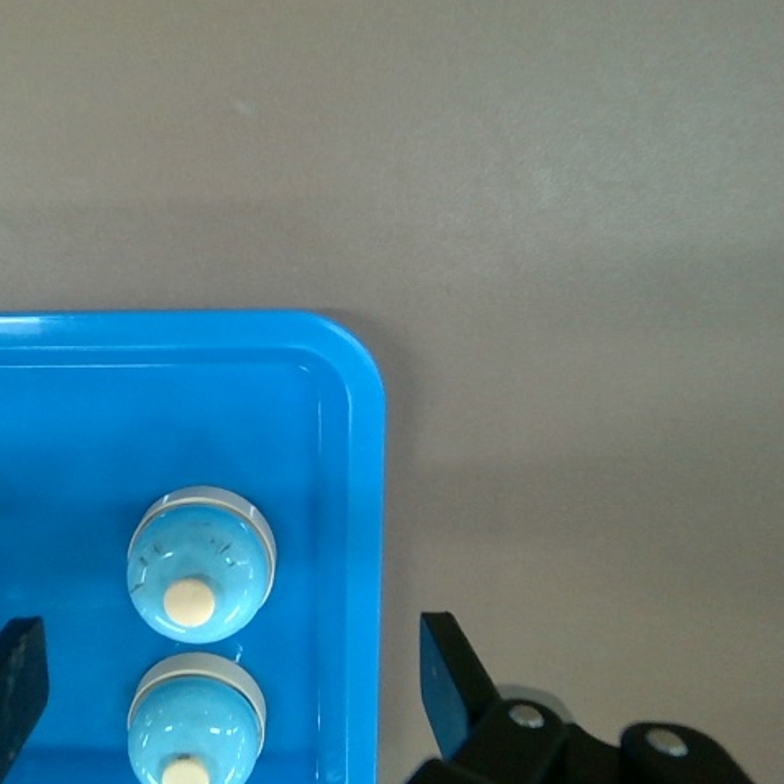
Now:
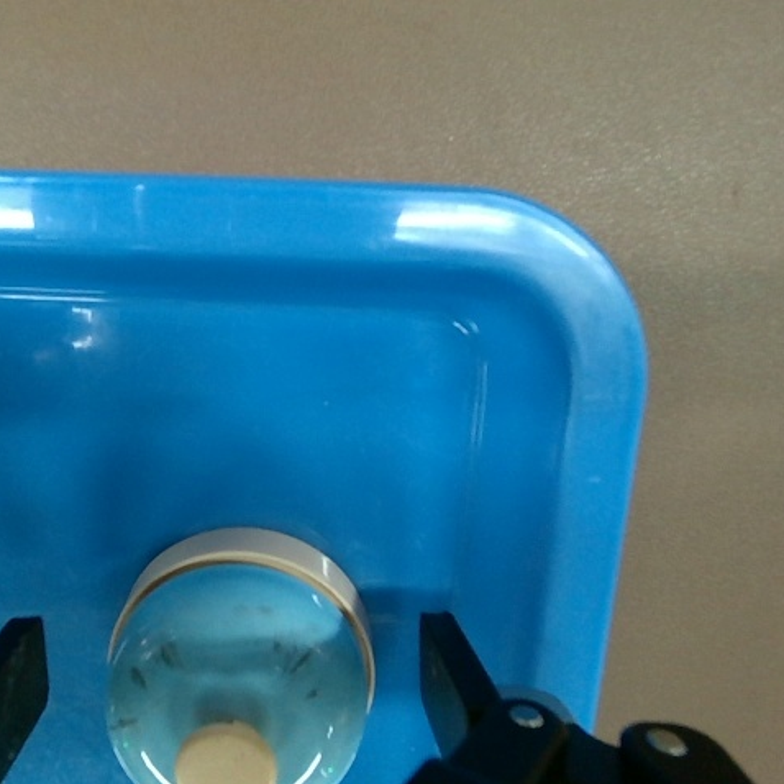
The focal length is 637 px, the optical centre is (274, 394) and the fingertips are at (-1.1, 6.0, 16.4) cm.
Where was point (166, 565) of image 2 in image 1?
[156, 507]
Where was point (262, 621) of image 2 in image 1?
[205, 529]
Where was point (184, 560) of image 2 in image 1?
[165, 504]
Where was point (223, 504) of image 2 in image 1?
[185, 473]
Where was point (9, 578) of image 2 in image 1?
[68, 522]
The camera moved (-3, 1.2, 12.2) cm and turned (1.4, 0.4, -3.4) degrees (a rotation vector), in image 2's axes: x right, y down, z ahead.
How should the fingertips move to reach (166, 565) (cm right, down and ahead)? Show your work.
In image 1: (156, 507)
Lens distortion: small
Without the rotation = (156, 507) rotated by (-1.4, -0.4, 3.4) degrees = (144, 516)
Shift in y = 516 - 565 = -49 px
Pixels from centre = 516 - 394 = 122 px
Depth = (focal length * move down - pixels from centre * move ahead) / shift = (637 * 1.2 - 122 * 12.2) / (-49) = (764.4 - 1488.4) / (-49) = -724 / (-49) = 14.8 cm
Right of the camera = (x - centre x) * depth / focal length = (166 - 274) * 14.8 / 637 = -2.5 cm
Down from the camera = (y - centre y) * depth / focal length = (565 - 394) * 14.8 / 637 = 4.0 cm
Offset = (right, down, depth) - fingertips = (-2.5, 4.0, 14.8) - (-1.1, 6.0, 16.4) = (-1.4, -2.0, -1.6) cm
Between the fingers? no
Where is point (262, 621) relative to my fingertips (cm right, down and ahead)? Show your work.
In image 1: (205, 529)
Lens distortion: small
Without the rotation = (205, 529) rotated by (-1.4, -0.4, 3.4) degrees = (192, 541)
Shift in y = 541 - 621 = -80 px
Pixels from centre = 541 - 394 = 147 px
Depth = (focal length * move down - pixels from centre * move ahead) / shift = (637 * 1.2 - 147 * 12.2) / (-80) = (764.4 - 1793.4) / (-80) = -1029 / (-80) = 12.9 cm
Right of the camera = (x - centre x) * depth / focal length = (262 - 274) * 12.9 / 637 = -0.2 cm
Down from the camera = (y - centre y) * depth / focal length = (621 - 394) * 12.9 / 637 = 4.6 cm
Offset = (right, down, depth) - fingertips = (-0.2, 4.6, 12.9) - (-1.1, 6.0, 16.4) = (0.9, -1.4, -3.5) cm
Between the fingers? maybe
